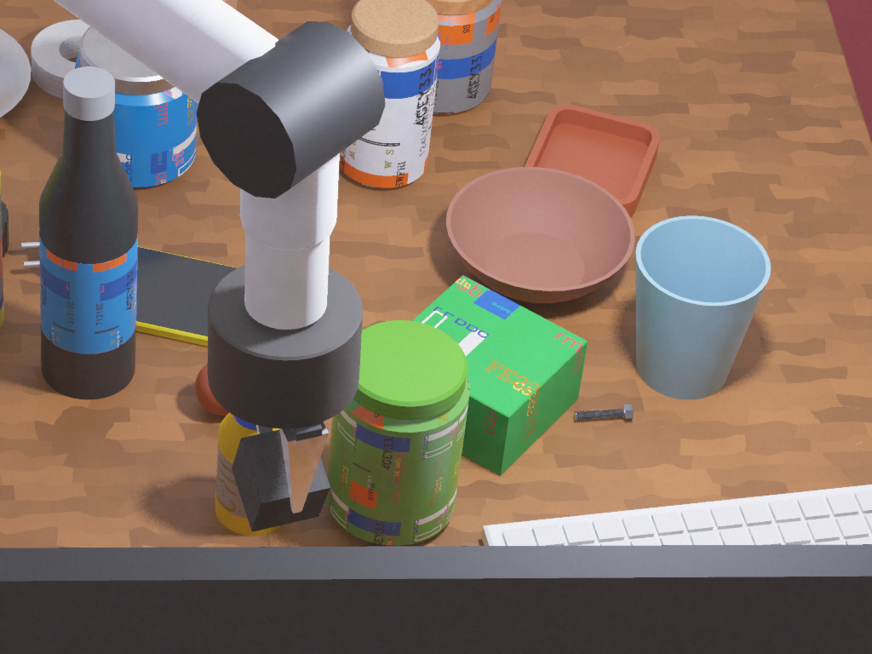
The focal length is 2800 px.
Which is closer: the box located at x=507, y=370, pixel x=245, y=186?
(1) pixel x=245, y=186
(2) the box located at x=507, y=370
1
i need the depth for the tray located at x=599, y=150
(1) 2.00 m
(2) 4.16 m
1
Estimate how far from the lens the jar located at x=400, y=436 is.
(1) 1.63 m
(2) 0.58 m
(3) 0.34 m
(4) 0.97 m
1
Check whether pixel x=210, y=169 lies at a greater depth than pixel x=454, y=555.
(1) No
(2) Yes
2
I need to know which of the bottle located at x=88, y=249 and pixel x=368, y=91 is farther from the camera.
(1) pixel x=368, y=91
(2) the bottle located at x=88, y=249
2
